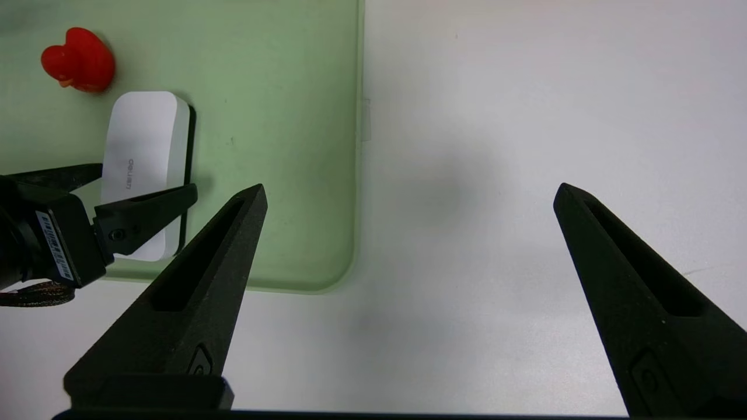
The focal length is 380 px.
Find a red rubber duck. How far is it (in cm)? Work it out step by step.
Location: (76, 62)
Endpoints: (60, 85), (101, 40)
Apparent span = √((101 - 60)² + (85 - 40)²) = 61 px
Real span ≈ 4.9 cm
Distance = focal length · real span / apparent span = 380 · 4.9 / 61 = 30.5 cm
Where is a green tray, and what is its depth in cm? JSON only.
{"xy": [258, 59], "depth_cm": 29.6}
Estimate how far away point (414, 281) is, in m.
0.262
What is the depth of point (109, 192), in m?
0.287
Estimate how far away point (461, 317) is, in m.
0.253
